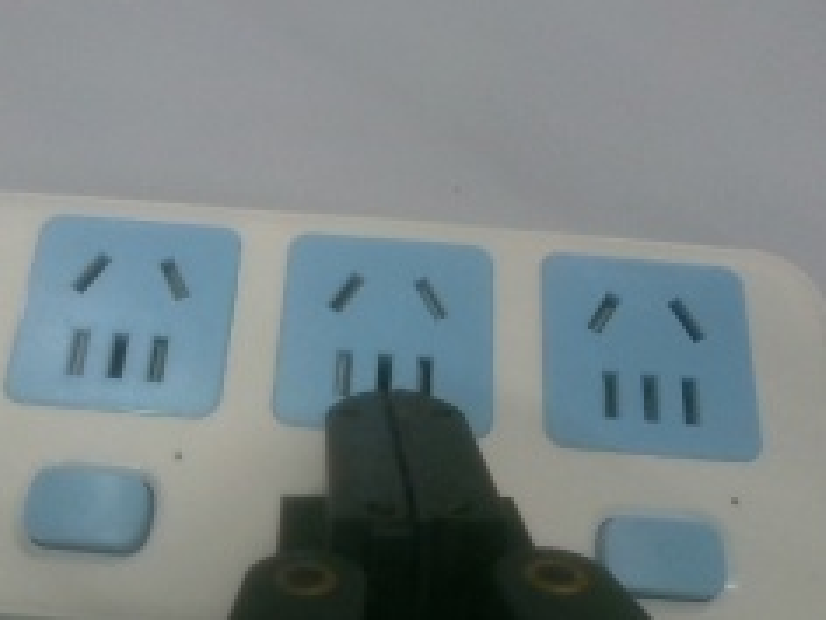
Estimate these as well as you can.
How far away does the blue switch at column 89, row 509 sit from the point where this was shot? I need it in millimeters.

109mm

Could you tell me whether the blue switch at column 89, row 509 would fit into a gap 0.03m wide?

Yep

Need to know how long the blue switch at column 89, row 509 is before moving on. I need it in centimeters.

2cm

